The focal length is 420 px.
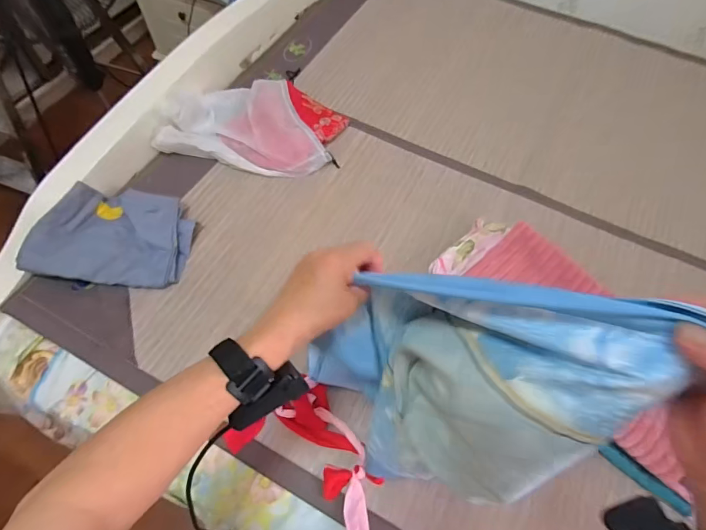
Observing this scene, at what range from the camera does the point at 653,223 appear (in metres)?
0.902

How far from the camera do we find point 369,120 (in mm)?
1024

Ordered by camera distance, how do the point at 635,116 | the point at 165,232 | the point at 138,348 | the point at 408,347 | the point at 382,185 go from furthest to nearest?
the point at 635,116, the point at 382,185, the point at 165,232, the point at 138,348, the point at 408,347

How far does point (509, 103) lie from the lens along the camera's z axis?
104.4 centimetres

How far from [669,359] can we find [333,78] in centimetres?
102.6

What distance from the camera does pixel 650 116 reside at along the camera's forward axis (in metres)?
1.061

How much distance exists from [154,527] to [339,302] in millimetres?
1076

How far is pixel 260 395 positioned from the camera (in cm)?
37.7

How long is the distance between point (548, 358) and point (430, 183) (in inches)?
26.91

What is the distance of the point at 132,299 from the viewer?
0.759 metres

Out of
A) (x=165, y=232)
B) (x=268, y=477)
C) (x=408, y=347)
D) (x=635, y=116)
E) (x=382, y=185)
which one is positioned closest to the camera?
(x=408, y=347)

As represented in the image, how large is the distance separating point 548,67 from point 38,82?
5.839ft

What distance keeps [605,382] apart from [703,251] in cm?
83.7

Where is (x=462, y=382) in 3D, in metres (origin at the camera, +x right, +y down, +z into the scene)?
(0.090, 0.097, 0.343)

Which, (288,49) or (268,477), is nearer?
(268,477)

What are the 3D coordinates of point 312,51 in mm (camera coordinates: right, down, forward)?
(-108, -575, 1120)

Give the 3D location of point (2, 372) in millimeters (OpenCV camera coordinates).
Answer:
(-579, 178, 687)

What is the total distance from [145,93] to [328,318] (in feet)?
2.452

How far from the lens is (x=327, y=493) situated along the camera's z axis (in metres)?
0.613

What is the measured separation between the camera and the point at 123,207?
0.800m

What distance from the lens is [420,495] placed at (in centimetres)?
63.3

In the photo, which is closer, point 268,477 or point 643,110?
point 268,477

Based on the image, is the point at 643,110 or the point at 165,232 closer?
the point at 165,232
